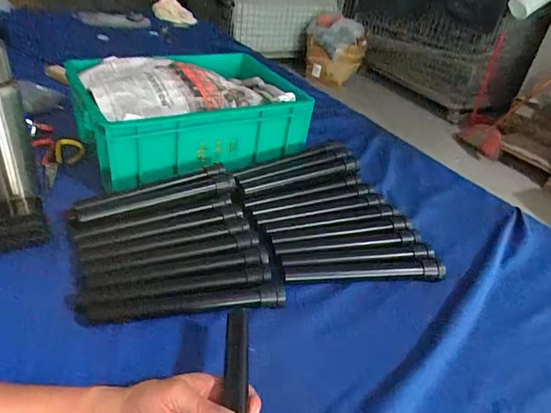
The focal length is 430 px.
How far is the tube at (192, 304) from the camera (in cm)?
55.0
